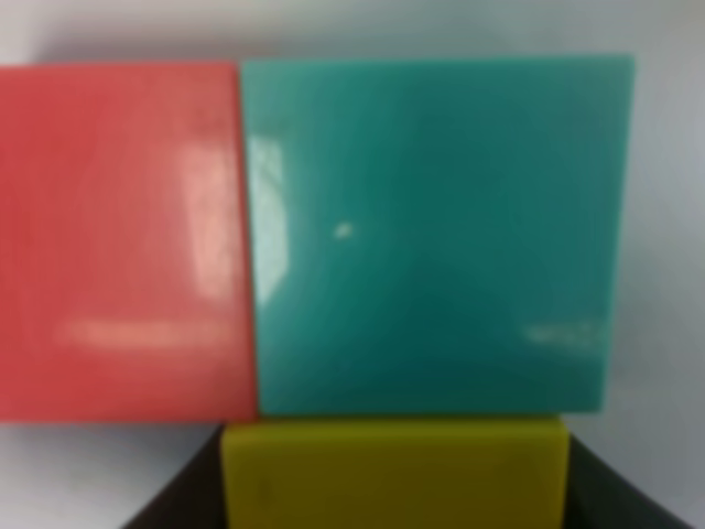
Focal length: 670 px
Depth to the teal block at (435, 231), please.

Roughly 0.08 m from the viewpoint.

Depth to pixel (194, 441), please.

Roughly 0.12 m from the viewpoint.

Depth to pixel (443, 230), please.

Roughly 0.08 m from the viewpoint.

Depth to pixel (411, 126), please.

Roughly 0.08 m from the viewpoint.

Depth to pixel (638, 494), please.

Roughly 0.10 m from the viewpoint.

